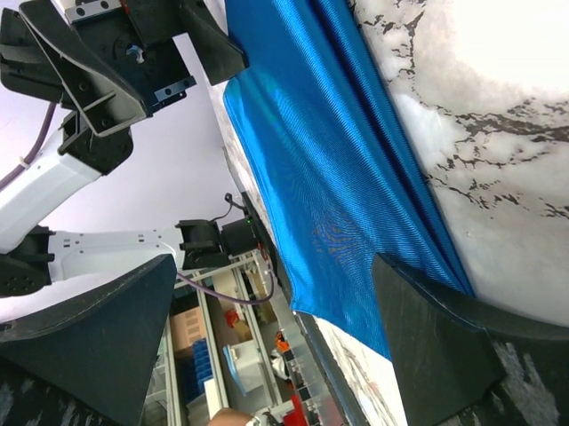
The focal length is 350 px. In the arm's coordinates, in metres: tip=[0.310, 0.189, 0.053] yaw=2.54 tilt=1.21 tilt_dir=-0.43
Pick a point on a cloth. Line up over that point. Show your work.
Cloth: at (348, 199)
Where the gripper would land: (357, 229)
Error right in the image ≈ -0.010 m
Error up in the image ≈ 0.013 m
Image right, in the arm's axes = (cos(yaw), sin(yaw)) = (cos(2.54), sin(2.54)) = (-0.824, 0.566)
Image up, in the arm's axes = (-sin(yaw), cos(yaw)) = (-0.566, -0.824)
Move = error right × image right + error up × image up = -0.010 × (-0.824, 0.566) + 0.013 × (-0.566, -0.824) = (0.001, -0.016) m
Target = tip + move = (0.310, 0.189) + (0.001, -0.016) = (0.311, 0.173) m
Length of the move = √(0.001² + (-0.016)²) = 0.016 m
Lined up already (within 0.02 m)? 0.016 < 0.02, so yes
